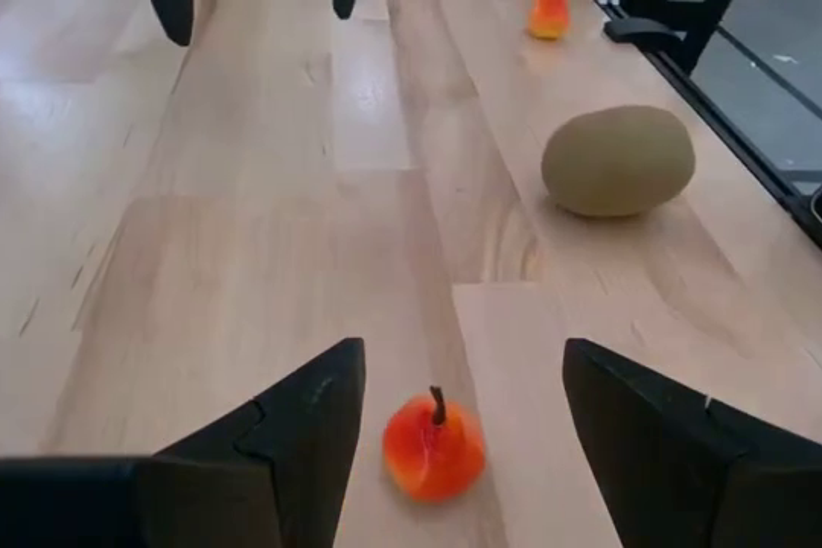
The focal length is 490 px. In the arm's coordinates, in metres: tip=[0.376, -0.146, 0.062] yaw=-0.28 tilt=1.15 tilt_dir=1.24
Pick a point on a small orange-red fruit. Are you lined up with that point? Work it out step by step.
Small orange-red fruit: pixel (434, 446)
Where the gripper would land if lowered vertically: (440, 459)
Error right in the image ≈ -0.002 m
Error up in the image ≈ 0.003 m
Image right, in the arm's axes = (cos(yaw), sin(yaw)) = (cos(-0.28), sin(-0.28)) = (0.961, -0.276)
Image up, in the arm's axes = (-sin(yaw), cos(yaw)) = (0.276, 0.961)
Move = error right · image right + error up · image up = -0.002 · (0.961, -0.276) + 0.003 · (0.276, 0.961) = (-0.001, 0.003) m
Goal = tip + move = (0.376, -0.146) + (-0.001, 0.003) = (0.375, -0.143) m
Length of the move = √((-0.001)² + 0.003²) = 0.003 m
Lined up (within 0.02 m)? 0.003 < 0.02, so yes
